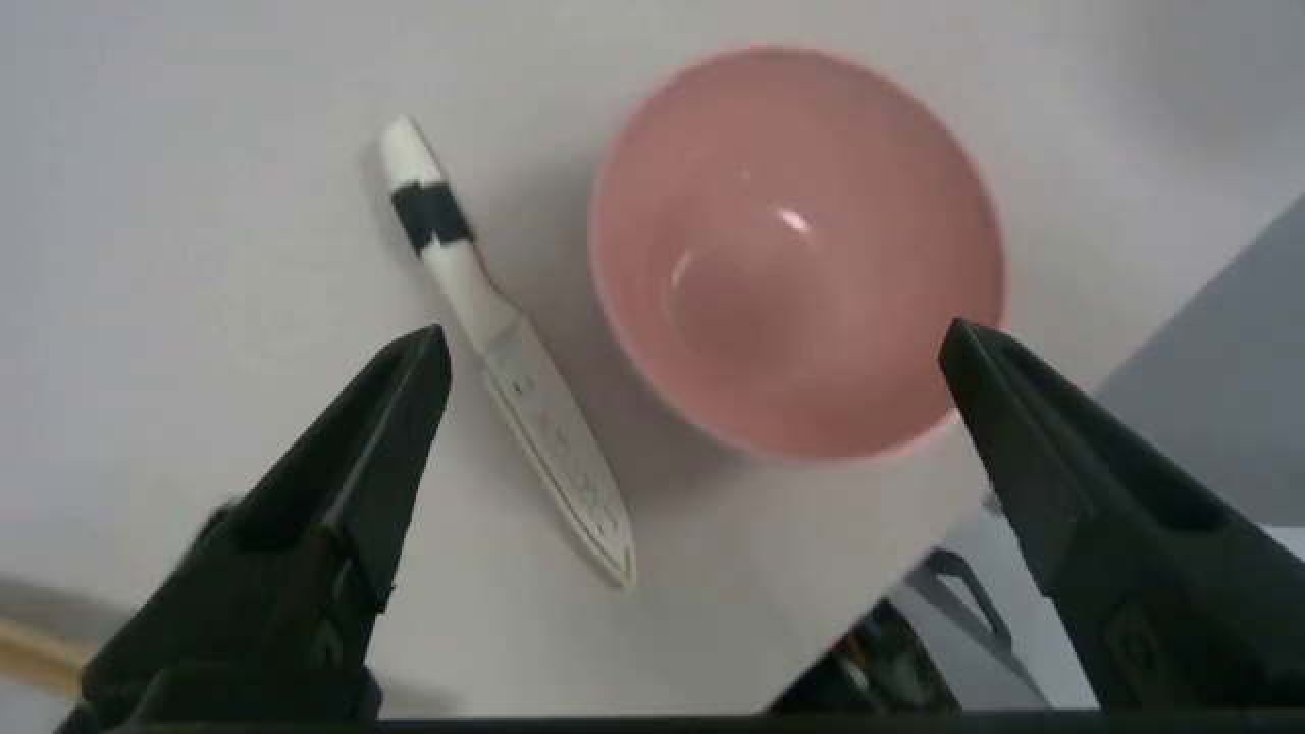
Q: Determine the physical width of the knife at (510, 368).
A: 2.6 centimeters
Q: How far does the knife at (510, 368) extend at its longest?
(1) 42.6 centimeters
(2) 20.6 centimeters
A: 2
